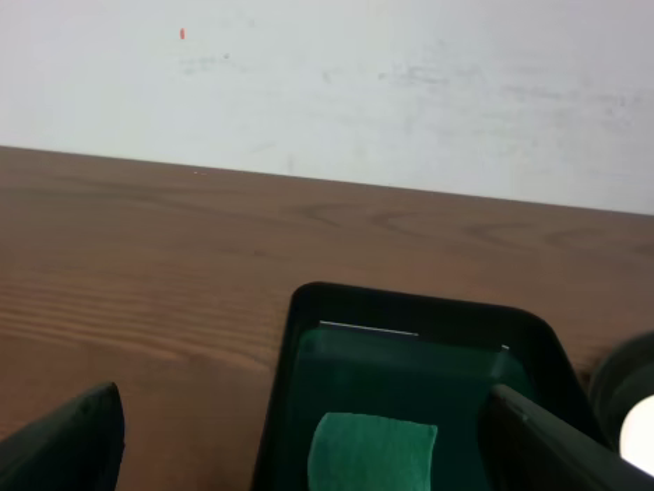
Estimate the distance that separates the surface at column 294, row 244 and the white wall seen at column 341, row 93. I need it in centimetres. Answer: roughly 20.5cm
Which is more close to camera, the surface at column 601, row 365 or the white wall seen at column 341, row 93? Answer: the surface at column 601, row 365
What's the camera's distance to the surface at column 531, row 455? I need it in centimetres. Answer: roughly 7.7cm
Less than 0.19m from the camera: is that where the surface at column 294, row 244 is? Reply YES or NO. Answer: NO
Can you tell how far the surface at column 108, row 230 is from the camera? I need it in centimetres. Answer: roughly 45.0cm
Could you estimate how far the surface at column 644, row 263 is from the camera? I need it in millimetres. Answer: roughly 497mm
